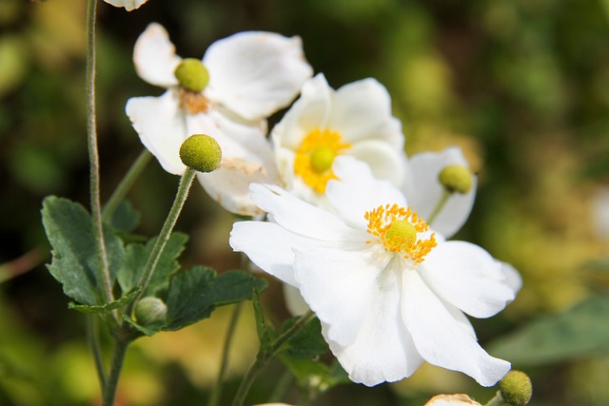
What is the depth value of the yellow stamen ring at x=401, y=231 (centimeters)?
30.2 cm.

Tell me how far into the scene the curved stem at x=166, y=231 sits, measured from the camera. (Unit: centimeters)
27.7 cm.

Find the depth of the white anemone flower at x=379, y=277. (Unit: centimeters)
30.1 cm.

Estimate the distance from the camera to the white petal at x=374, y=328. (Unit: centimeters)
28.7 cm.

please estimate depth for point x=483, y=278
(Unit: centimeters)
31.0 cm.

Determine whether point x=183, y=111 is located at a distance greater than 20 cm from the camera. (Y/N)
Y.

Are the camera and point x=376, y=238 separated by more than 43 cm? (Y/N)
N.

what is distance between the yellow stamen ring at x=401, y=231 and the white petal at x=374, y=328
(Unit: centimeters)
2.8 cm.

